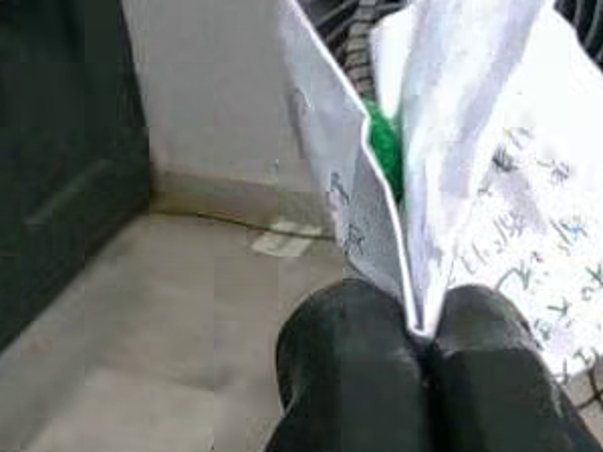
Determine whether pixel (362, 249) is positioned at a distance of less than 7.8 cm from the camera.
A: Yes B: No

B: No

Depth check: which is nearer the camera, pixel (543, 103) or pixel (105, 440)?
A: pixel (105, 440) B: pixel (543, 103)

B: pixel (543, 103)

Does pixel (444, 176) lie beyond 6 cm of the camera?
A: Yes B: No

A: Yes

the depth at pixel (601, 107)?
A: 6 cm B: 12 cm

B: 12 cm

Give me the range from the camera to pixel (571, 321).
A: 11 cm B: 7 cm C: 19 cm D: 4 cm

A: 11 cm

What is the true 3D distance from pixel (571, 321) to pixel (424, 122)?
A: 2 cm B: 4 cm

B: 4 cm

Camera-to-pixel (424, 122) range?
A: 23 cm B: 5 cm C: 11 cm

C: 11 cm

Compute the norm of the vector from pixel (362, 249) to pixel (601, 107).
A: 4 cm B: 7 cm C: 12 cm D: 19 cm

A: 4 cm

